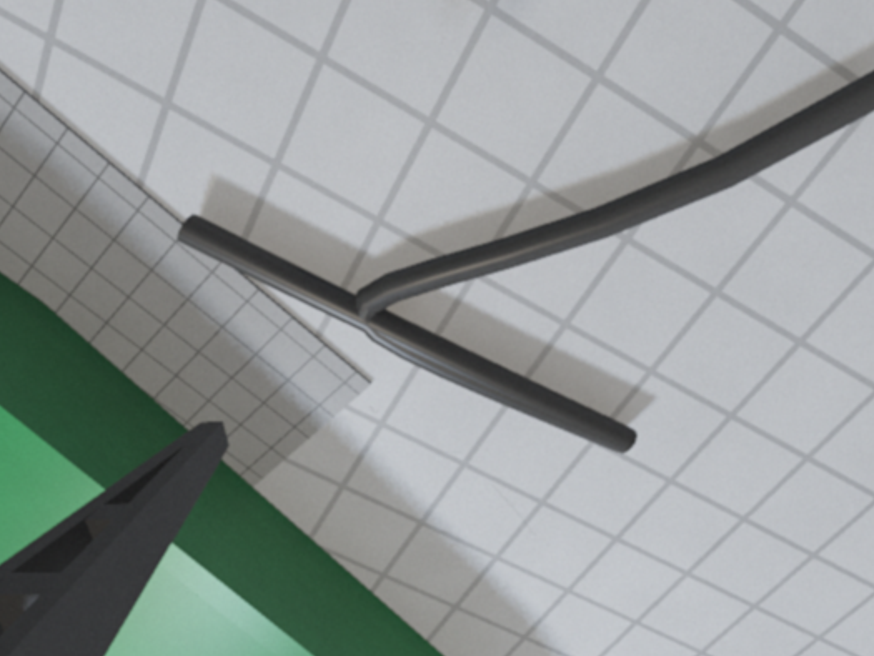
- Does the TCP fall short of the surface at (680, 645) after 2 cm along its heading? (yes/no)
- yes
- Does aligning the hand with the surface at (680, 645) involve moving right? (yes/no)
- yes
